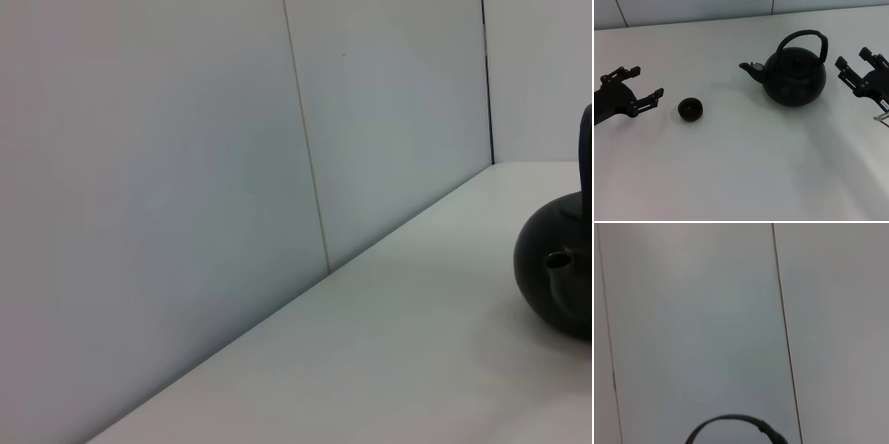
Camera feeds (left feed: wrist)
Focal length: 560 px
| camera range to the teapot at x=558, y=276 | 330 mm |
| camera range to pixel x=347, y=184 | 610 mm |
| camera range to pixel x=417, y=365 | 406 mm |
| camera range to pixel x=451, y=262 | 560 mm |
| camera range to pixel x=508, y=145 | 841 mm |
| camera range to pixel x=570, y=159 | 793 mm |
